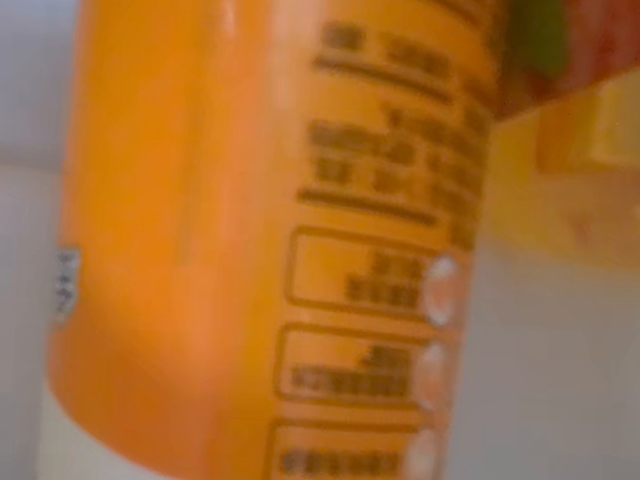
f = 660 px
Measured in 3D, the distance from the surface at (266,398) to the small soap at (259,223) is 14mm.
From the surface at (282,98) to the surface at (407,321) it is 22mm.
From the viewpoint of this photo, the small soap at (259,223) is 57mm away.
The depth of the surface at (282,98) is 59mm.
